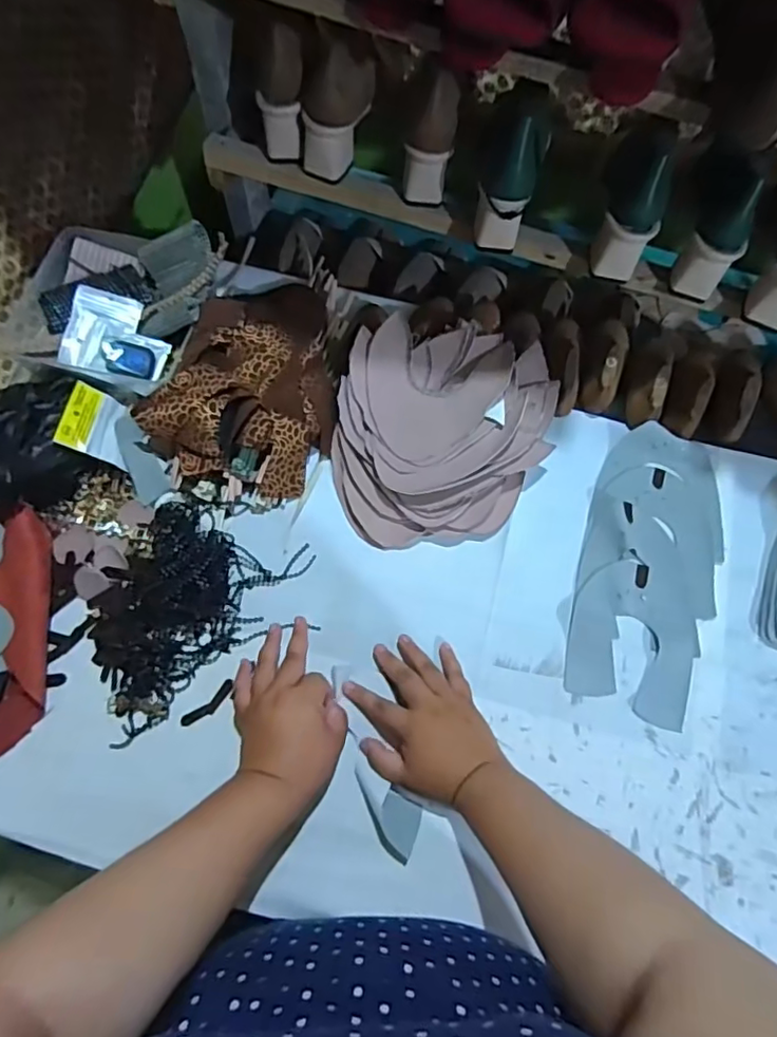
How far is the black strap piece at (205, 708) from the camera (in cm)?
58.8
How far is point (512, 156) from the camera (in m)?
0.586
